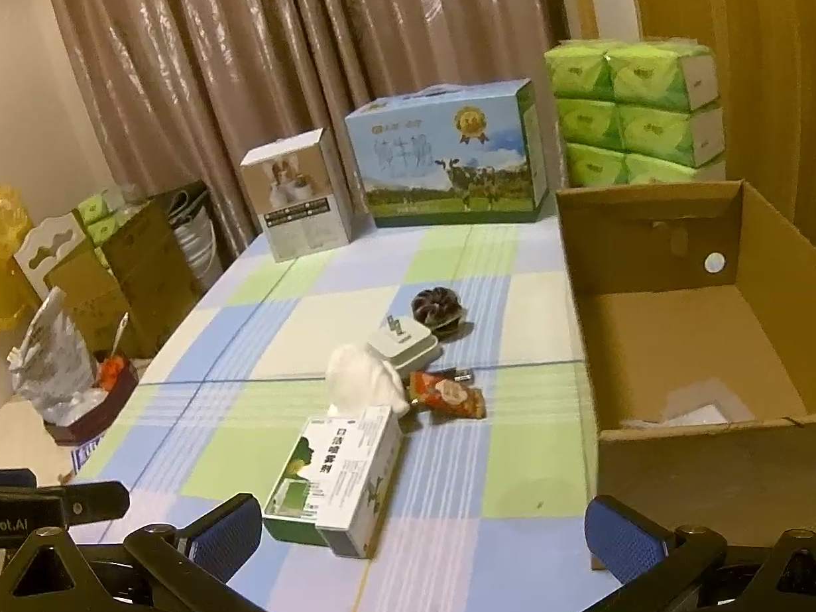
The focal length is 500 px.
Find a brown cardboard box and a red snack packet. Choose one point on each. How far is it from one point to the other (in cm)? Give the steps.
Brown cardboard box: pixel (769, 341), depth ≈ 40.4 cm
Red snack packet: pixel (437, 392), depth ≈ 42.7 cm
Gap across the image ≈ 33.2 cm
Depth gap = 42.7 - 40.4 = 2.3 cm
Distance = √(gap across the image² + depth gap²) = √(33.2² + 2.3²) = 33.3 cm
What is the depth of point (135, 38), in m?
1.264
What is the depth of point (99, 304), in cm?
114.4
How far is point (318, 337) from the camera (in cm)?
58.9
